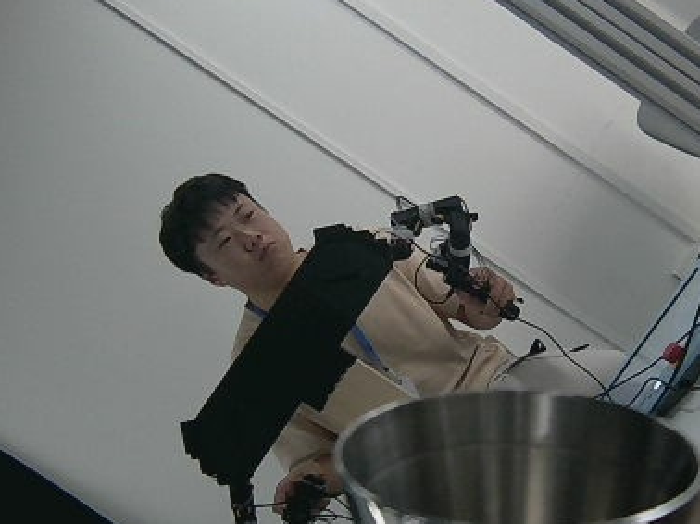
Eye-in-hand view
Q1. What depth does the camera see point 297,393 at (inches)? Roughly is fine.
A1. Approximately 52 in

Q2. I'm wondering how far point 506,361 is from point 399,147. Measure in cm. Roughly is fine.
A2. Approximately 108 cm

